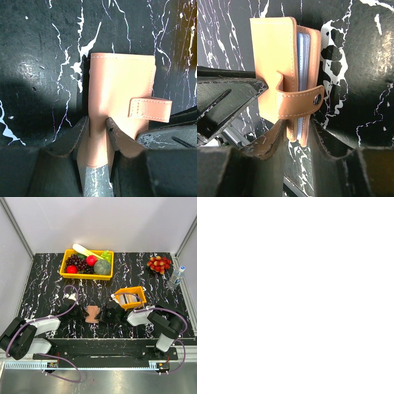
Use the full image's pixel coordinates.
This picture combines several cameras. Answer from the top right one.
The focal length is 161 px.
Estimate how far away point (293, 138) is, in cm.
14.4
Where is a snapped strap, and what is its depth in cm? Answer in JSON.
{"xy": [299, 102], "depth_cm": 11.3}
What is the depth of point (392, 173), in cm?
3.1
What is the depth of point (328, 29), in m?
0.110
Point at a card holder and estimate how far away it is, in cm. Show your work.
Location: (272, 53)
Edge pixels: (284, 17), (292, 141)
Span in pixels = sqrt((292 - 284)^2 + (141 - 17)^2) = 124 px
Real span: about 10.0 cm
Distance = focal length * real span / span in pixels = 161 * 10.0 / 124 = 13.0 cm
